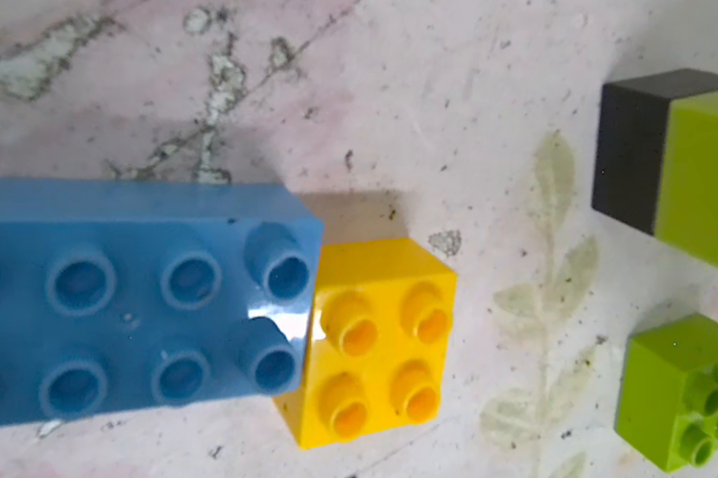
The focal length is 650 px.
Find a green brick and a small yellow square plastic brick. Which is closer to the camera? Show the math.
Green brick: at (692, 375), depth ≈ 17.2 cm
Small yellow square plastic brick: at (385, 284), depth ≈ 12.0 cm
Comparison: 12.0 < 17.2
Answer: small yellow square plastic brick
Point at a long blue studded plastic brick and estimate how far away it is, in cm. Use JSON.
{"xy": [78, 299], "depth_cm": 9.4}
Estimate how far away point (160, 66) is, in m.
0.111
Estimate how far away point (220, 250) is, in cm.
10.4
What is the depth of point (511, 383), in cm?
17.2
